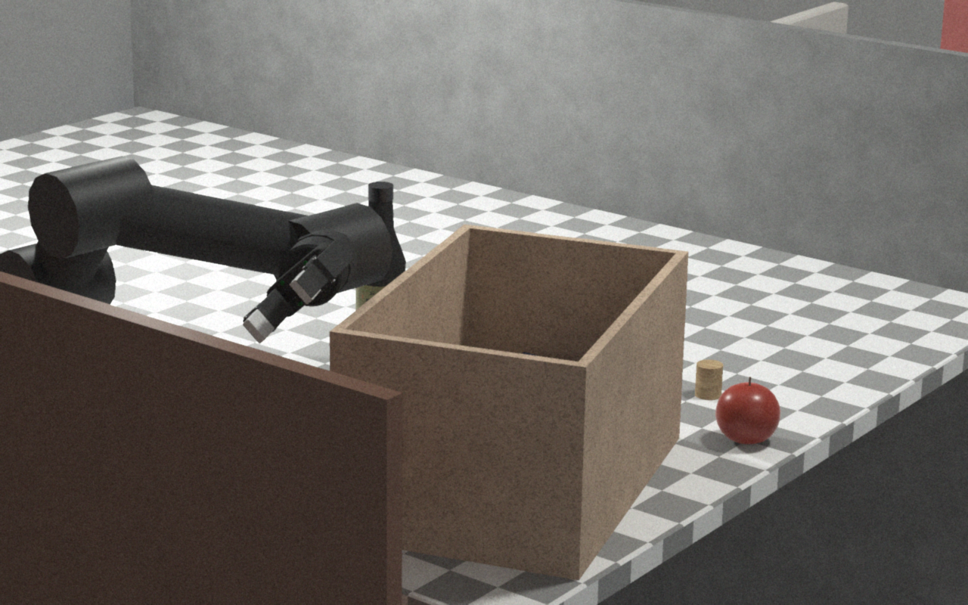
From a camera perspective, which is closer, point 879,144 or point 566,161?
point 879,144

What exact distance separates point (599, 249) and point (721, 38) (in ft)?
2.535

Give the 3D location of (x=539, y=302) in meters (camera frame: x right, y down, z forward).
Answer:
(0.062, 0.000, 2.425)

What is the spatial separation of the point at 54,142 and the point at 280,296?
1.412 metres

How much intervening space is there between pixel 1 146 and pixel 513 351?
1405 millimetres

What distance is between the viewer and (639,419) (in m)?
2.241

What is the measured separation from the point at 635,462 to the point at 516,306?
0.275m

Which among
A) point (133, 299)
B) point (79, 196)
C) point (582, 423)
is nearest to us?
point (582, 423)

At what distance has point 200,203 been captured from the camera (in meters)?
2.361

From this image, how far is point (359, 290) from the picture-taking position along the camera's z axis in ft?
8.425

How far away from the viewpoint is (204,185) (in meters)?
3.353

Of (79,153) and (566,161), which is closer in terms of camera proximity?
(566,161)

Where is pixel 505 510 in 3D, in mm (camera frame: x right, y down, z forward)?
(21, 201, 2096)

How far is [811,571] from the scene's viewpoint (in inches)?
125.78

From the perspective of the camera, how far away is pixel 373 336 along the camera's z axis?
208.8 centimetres

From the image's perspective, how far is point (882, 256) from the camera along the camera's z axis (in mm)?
2989

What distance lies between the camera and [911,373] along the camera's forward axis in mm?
2635
